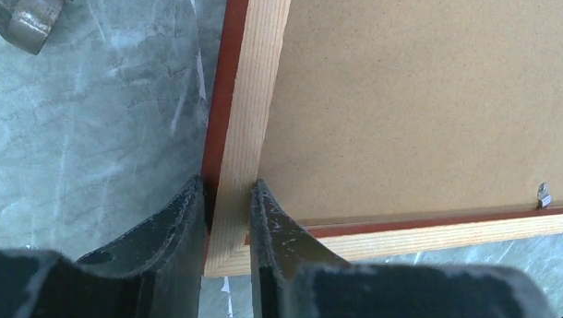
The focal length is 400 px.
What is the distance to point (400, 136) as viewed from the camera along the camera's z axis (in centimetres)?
18.4

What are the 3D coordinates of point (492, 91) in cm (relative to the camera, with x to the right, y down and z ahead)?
(10.1, -3.3, 20.0)

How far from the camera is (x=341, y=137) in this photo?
16.9 centimetres

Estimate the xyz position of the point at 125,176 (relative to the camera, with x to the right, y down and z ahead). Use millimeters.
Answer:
(-55, 6, 138)

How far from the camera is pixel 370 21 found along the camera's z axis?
0.502 ft

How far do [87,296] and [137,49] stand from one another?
0.11 m

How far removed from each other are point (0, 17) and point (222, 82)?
67 millimetres

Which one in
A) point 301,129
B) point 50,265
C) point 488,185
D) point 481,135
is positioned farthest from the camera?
point 488,185

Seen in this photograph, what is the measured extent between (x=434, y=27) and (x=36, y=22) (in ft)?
0.48

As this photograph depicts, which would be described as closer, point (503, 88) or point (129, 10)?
point (129, 10)

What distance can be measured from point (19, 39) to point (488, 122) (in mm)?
204

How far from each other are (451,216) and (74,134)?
19.2 cm

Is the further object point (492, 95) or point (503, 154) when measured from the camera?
point (503, 154)

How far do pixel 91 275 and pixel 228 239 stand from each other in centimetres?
12.3

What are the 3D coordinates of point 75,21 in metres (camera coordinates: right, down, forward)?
(-0.062, -0.041, 0.112)

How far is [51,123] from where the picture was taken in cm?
11.9

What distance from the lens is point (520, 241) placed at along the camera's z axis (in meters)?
0.29

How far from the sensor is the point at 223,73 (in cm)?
13.5

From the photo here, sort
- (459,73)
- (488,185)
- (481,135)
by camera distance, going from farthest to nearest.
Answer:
(488,185) > (481,135) > (459,73)

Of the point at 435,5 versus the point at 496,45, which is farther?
the point at 496,45

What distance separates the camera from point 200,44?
133 mm

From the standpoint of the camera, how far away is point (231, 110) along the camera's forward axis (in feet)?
0.44

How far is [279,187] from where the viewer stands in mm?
166
